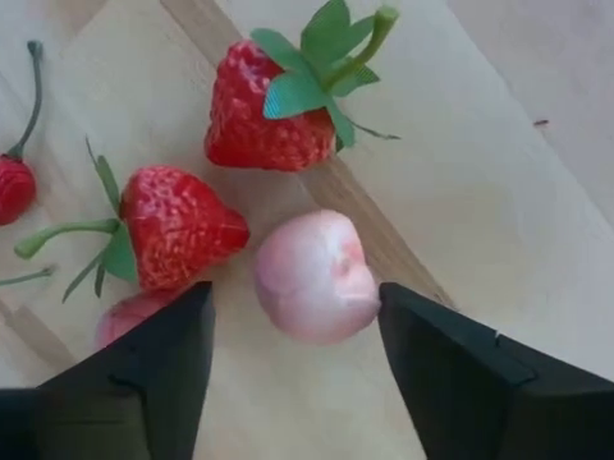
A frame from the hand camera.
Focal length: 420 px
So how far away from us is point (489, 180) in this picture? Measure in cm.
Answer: 11.6
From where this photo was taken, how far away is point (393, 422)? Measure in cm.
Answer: 13.1
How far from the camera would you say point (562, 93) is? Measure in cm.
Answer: 11.1
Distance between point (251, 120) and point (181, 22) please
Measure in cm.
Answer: 4.6
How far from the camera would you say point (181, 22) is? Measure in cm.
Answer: 11.0
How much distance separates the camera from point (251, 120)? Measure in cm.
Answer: 8.8
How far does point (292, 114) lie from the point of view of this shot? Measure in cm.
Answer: 8.2
